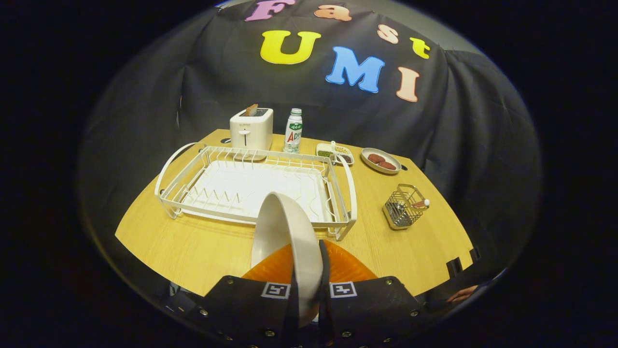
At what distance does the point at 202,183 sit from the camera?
367mm

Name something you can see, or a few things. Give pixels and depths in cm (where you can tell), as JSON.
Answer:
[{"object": "bottle", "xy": [293, 130], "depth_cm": 49.3}, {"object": "small wire basket", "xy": [403, 207]}, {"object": "white plate", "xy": [285, 231]}, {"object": "small divided dish", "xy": [335, 154]}, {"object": "white wire dish rack", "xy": [192, 164]}, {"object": "white toaster", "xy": [251, 130], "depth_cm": 41.8}]

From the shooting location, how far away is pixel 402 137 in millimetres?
919

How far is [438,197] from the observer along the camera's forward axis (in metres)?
0.512

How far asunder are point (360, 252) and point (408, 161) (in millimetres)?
722

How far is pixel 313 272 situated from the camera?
0.084 meters

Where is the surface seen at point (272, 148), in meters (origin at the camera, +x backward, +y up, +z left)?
(-0.594, 0.145, 0.158)

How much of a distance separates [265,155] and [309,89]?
1.834 feet

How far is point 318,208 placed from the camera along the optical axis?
377 mm

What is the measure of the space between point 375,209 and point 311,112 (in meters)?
0.673

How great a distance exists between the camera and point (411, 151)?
971 millimetres

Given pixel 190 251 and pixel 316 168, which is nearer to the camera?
pixel 190 251

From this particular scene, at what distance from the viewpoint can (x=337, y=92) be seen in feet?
2.441

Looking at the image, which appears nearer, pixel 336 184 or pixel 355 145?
pixel 336 184

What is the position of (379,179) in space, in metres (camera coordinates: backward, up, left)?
(-0.554, 0.004, -0.247)

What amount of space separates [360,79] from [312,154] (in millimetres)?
621

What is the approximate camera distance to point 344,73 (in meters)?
0.674

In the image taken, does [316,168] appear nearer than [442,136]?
Yes
